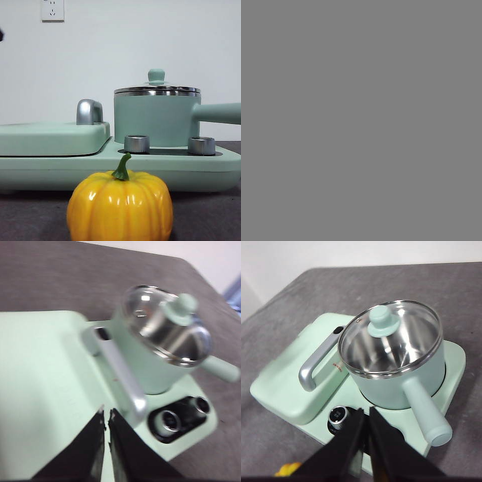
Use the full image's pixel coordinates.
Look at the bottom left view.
How big is the sideways gap from the hand to the flat cover located at (28, 386), and which way in cm? Use signs: + is right.
Answer: -8.8
What's the approach-axis offset to the flat cover located at (28, 386) from the fingertips in cm?
Answer: 12.1
